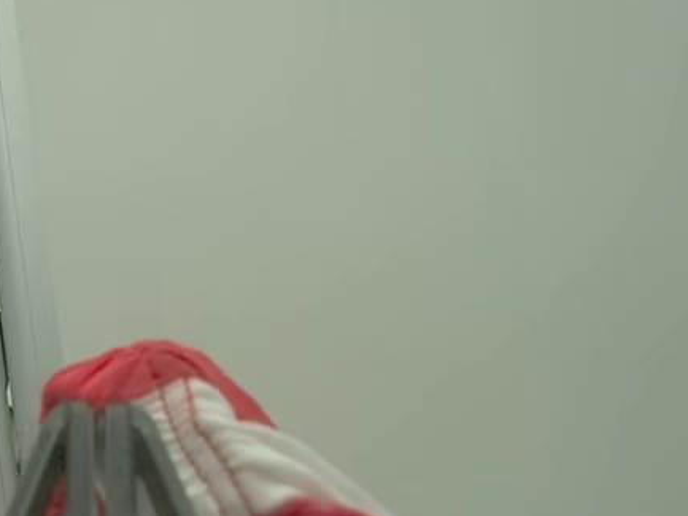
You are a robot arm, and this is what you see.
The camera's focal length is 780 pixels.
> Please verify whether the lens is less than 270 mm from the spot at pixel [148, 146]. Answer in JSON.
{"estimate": false}
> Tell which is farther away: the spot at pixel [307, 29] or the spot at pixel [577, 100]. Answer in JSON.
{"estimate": "spot at pixel [577, 100]"}
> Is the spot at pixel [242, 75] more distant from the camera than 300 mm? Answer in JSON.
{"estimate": true}
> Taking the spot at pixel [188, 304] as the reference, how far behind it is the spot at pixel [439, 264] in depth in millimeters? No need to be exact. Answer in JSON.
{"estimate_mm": 168}
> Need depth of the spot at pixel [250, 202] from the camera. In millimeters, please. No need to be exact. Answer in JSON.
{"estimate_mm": 636}
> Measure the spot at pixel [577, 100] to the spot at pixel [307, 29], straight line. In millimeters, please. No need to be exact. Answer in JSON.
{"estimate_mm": 313}
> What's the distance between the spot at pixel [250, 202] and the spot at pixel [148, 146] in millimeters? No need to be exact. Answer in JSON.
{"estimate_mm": 95}
